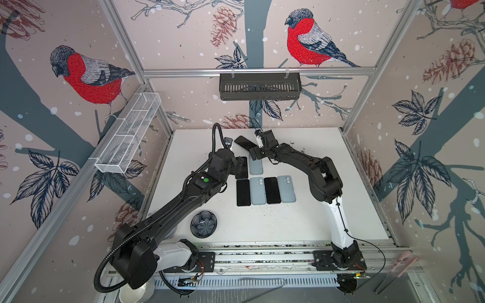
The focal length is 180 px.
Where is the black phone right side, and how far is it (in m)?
(271, 186), 0.969 m
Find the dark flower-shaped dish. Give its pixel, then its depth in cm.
(203, 224), 83.7 cm
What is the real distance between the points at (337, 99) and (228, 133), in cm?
72.8
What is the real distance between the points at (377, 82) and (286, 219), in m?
0.86
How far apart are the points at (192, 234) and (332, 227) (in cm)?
55.4
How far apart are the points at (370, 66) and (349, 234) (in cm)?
83.8
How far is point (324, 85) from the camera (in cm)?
105.0
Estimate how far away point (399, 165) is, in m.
0.81
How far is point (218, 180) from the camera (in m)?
0.59
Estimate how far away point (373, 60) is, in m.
0.94
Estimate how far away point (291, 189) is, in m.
0.96
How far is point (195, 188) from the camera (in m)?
0.54
